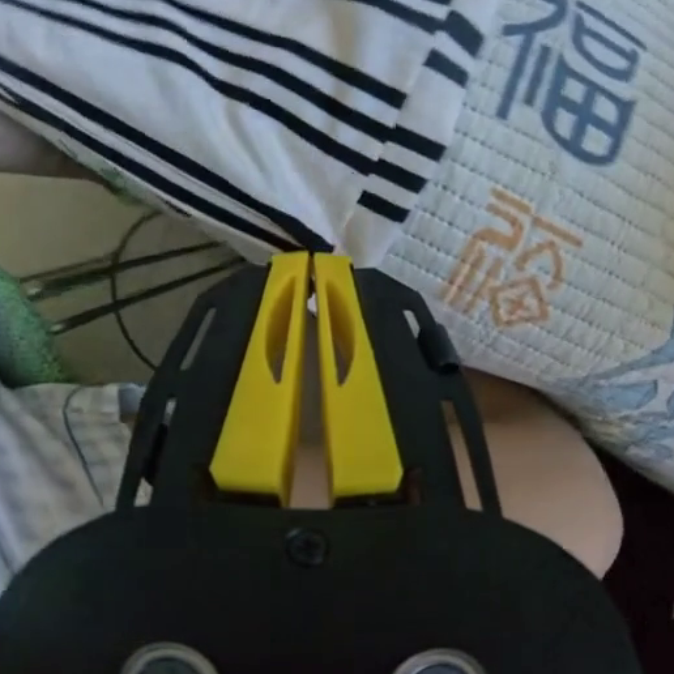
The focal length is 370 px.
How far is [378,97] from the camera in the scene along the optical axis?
123mm

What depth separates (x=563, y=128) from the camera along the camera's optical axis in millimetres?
115

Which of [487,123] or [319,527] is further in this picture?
[487,123]

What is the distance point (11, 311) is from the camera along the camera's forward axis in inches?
7.87

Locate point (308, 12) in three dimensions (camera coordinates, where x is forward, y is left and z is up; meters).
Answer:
(0.113, 0.010, 0.132)

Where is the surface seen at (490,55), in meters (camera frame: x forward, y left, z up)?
(0.110, -0.064, 0.108)

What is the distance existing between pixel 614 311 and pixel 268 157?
6.53 inches

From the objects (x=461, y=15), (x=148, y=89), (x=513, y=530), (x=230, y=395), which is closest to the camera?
(x=513, y=530)

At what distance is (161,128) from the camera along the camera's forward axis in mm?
141

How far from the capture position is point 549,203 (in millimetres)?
127

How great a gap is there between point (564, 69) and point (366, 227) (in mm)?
110

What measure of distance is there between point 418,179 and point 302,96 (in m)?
0.059

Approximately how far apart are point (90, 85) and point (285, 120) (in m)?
0.117

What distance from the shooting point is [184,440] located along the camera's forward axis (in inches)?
2.65

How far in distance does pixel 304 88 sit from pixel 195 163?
6.1 centimetres

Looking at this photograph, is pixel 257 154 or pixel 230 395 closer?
pixel 230 395

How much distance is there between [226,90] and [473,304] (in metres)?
0.144

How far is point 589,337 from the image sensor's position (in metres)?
0.146

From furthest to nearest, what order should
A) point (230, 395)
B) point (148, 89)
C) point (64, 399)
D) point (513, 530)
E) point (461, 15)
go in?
point (64, 399) → point (148, 89) → point (461, 15) → point (230, 395) → point (513, 530)

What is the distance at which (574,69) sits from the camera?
0.346ft

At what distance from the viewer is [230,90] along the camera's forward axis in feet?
0.427

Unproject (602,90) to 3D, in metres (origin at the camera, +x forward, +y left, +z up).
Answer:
(0.106, -0.114, 0.094)

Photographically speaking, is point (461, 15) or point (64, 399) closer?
point (461, 15)
